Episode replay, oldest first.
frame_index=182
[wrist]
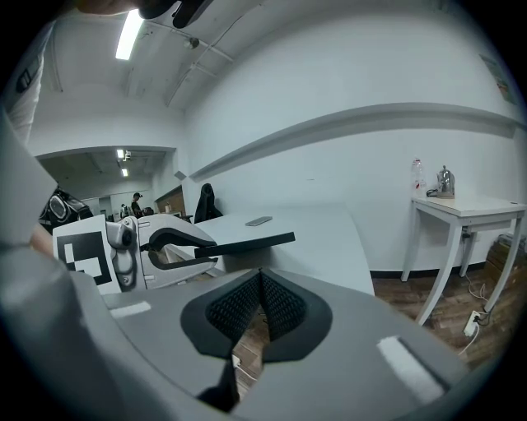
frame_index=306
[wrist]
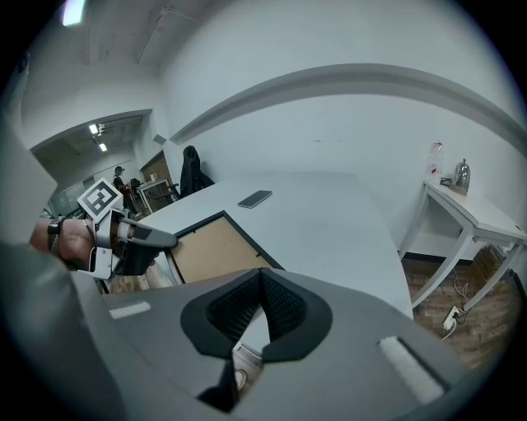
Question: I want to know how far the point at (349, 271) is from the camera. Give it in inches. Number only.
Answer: 7.0

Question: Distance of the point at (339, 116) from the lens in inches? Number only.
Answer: 25.9

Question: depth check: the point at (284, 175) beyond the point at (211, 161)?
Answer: No

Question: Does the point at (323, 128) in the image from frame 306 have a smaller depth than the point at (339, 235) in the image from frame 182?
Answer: No

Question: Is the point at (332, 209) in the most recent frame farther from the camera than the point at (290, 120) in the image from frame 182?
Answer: No

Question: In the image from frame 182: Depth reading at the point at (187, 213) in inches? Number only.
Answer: 95.2

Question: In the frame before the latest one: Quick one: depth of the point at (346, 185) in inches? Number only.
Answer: 36.2

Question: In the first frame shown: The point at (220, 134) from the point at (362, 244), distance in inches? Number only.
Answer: 78.9

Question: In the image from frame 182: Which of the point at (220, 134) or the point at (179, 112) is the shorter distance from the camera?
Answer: point at (220, 134)

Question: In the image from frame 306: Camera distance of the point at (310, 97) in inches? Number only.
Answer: 26.9

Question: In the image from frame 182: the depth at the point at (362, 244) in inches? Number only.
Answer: 35.5

